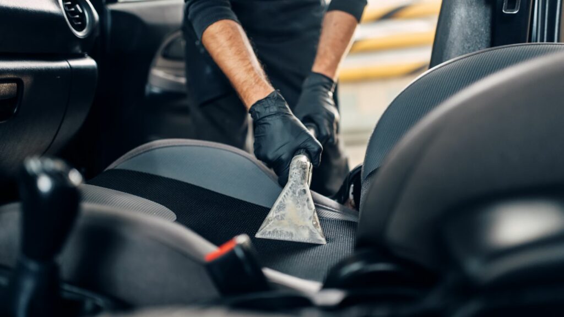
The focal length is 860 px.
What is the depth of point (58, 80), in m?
1.61
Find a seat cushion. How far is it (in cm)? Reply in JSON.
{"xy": [228, 200], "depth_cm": 135.4}
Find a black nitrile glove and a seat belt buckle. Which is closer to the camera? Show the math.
Black nitrile glove: at (280, 136), depth ≈ 160.6 cm
Seat belt buckle: at (236, 268), depth ≈ 92.7 cm
Compare the depths: 92.7 < 160.6
Closer to the camera: seat belt buckle
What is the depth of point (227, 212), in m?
1.31
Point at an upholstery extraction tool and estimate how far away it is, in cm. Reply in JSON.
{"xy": [295, 207], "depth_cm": 128.1}
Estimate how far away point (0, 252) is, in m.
0.99
